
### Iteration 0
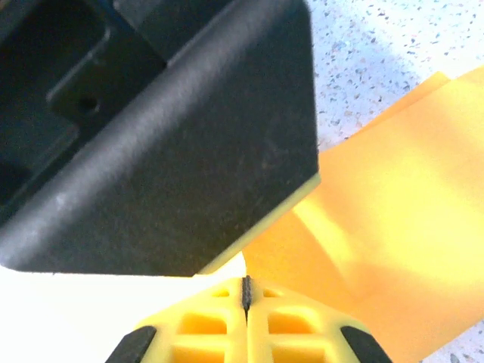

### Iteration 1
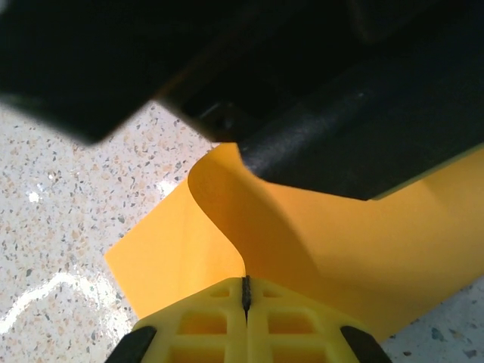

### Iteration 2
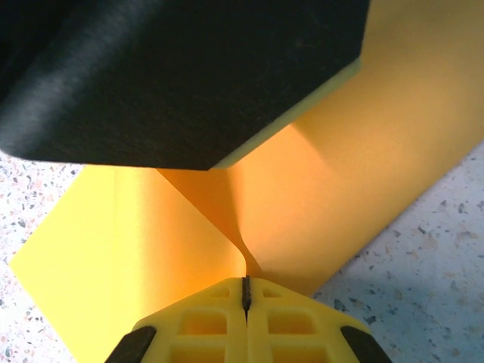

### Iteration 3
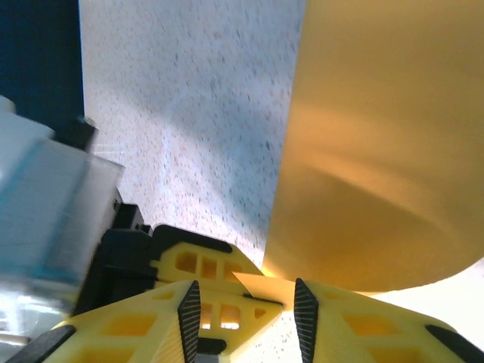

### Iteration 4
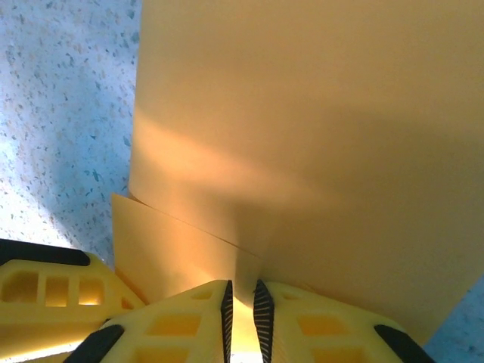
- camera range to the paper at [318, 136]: 7.1 cm.
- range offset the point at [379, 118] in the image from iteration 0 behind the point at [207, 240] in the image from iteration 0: 9.9 cm.
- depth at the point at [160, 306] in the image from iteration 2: 10.3 cm.
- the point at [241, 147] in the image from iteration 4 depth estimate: 8.1 cm.
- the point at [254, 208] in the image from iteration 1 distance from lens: 12.7 cm.
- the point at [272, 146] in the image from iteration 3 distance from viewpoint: 17.5 cm.
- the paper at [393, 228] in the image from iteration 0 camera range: 14.5 cm.
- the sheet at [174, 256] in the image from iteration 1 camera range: 13.7 cm.
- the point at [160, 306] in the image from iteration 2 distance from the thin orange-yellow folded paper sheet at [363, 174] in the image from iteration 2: 8.1 cm.
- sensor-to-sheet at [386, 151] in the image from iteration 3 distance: 12.2 cm.
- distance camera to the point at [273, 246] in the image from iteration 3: 18.4 cm.
